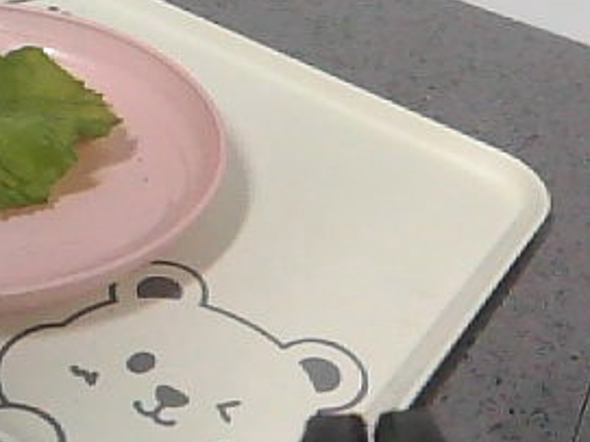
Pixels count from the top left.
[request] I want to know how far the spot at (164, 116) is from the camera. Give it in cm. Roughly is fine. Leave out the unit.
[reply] 48
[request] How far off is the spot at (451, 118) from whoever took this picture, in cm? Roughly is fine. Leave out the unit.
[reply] 56
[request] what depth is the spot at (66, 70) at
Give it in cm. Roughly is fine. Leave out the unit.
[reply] 49
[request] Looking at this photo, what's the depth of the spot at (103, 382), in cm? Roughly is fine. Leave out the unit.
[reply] 37
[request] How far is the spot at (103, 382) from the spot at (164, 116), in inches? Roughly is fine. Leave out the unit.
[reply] 6
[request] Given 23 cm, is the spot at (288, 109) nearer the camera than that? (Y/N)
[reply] N
